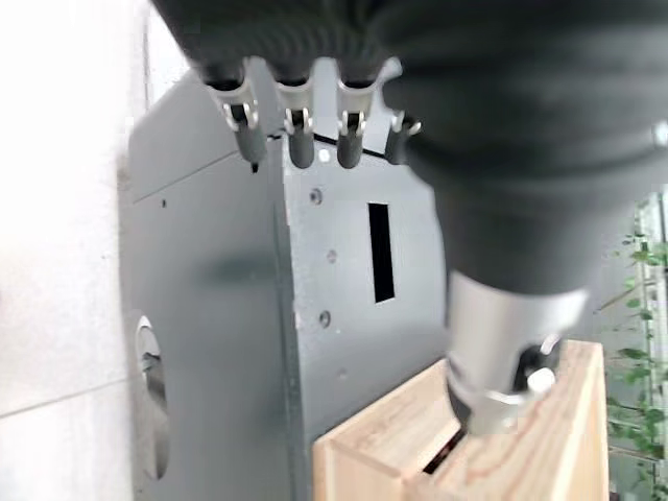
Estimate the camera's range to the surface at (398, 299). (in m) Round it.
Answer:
0.30 metres.
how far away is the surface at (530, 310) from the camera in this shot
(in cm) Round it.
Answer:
6 centimetres.
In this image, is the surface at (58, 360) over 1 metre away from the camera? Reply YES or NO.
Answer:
NO.
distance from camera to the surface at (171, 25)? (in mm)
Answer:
71 millimetres.
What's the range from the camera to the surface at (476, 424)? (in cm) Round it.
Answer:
9 centimetres.
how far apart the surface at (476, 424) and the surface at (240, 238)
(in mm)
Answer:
209 millimetres.
